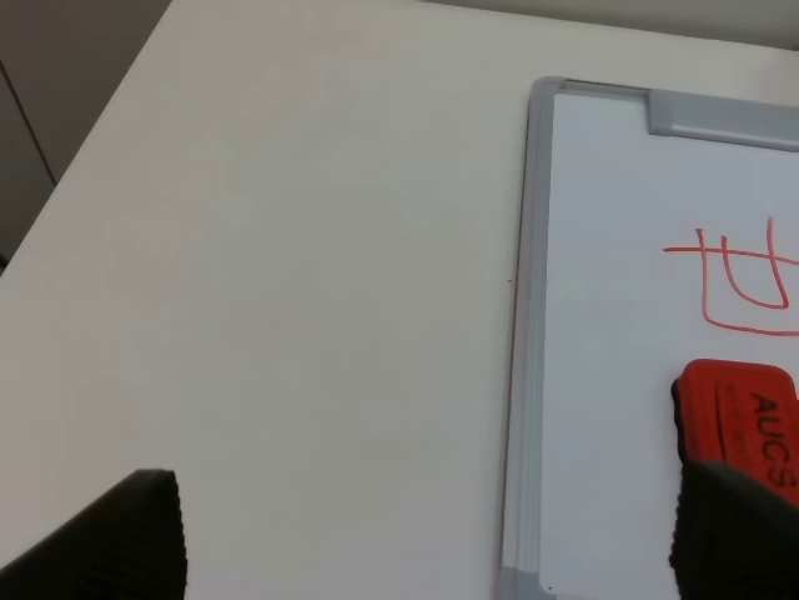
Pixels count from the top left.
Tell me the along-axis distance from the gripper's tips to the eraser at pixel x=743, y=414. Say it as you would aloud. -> Twenty-two centimetres
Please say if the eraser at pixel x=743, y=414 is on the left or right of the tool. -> Right
